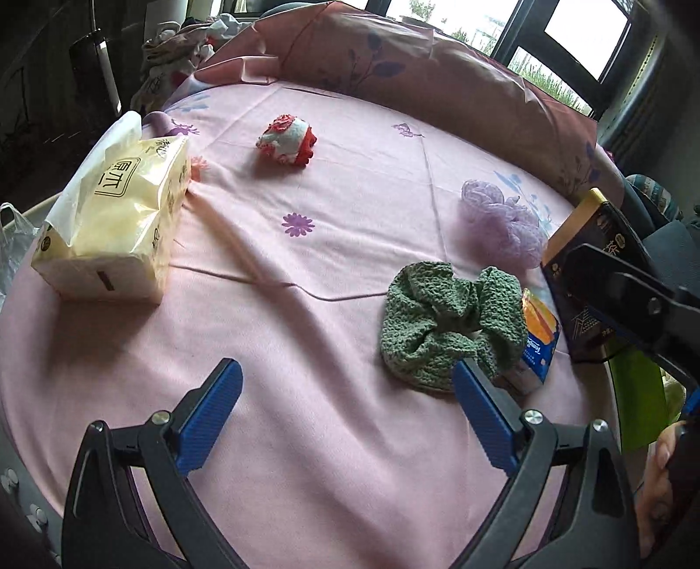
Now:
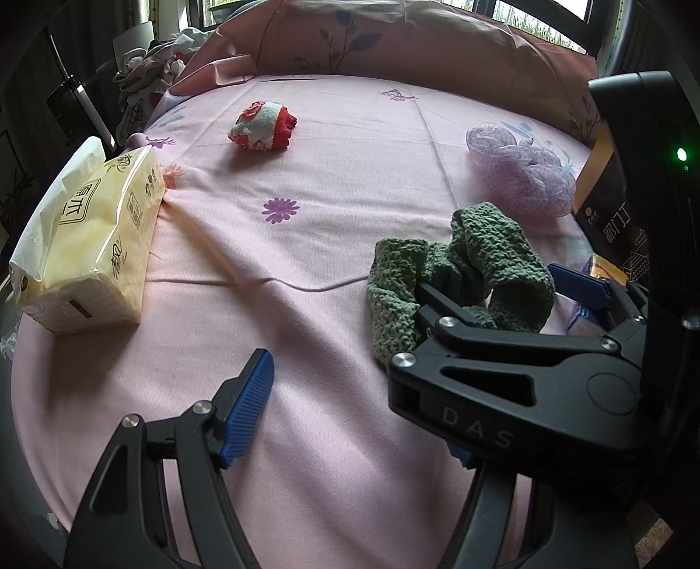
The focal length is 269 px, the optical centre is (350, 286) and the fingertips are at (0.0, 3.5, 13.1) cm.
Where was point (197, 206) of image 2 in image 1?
[223, 205]
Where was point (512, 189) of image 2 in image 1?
[492, 241]
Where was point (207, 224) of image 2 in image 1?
[234, 224]
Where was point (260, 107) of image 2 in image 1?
[290, 122]
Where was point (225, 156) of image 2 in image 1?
[248, 160]
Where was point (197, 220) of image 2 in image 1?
[224, 218]
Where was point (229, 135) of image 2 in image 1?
[257, 142]
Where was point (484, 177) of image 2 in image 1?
[471, 225]
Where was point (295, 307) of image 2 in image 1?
[311, 311]
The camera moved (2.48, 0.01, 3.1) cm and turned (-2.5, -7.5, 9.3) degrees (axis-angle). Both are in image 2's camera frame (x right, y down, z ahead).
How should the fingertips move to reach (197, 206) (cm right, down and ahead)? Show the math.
Same point in image 1: (223, 205)
Lens distortion: too large to triangulate
Estimated depth ≈ 15.9 cm
Right of the camera ≈ -10.7 cm
Down from the camera ≈ -5.5 cm
From the fingertips = (right, down, depth) - fingertips = (-10.7, -5.5, 15.9) - (0.0, 3.5, 13.1) = (-10.7, -9.0, 2.8) cm
Between the fingers? no
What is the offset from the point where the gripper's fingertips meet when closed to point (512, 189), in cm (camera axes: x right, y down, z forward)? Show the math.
Same point in image 1: (492, 241)
Lens distortion: too large to triangulate
Estimated depth ≈ 17.1 cm
Right of the camera ≈ 12.6 cm
Down from the camera ≈ -7.5 cm
From the fingertips = (right, down, depth) - fingertips = (12.6, -7.5, 17.1) - (0.0, 3.5, 13.1) = (12.6, -11.0, 4.0) cm
Between the fingers? no
